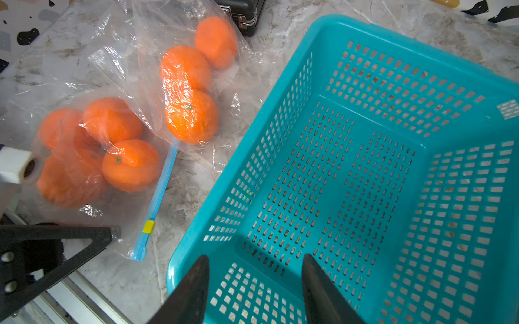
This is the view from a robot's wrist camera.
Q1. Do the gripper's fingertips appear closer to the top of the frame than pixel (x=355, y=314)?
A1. Yes.

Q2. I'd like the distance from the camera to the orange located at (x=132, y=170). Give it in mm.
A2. 251 mm.

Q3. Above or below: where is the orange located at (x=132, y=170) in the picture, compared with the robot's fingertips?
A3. Above.

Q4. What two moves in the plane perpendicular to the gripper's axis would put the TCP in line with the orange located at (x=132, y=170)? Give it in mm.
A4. Left: 172 mm and down: 36 mm.

